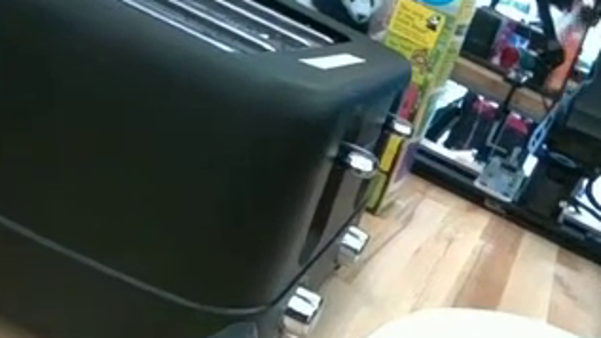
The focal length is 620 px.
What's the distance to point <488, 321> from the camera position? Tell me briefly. In camera coordinates, point <488, 321> has a depth of 47.1 cm.
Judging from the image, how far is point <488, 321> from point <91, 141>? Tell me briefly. Point <488, 321> and point <91, 141> sit about 33.8 cm from each other.
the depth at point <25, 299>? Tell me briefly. The photo places point <25, 299> at a depth of 29.7 cm.
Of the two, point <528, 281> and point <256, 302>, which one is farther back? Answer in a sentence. Of point <528, 281> and point <256, 302>, the one farther from the camera is point <528, 281>.
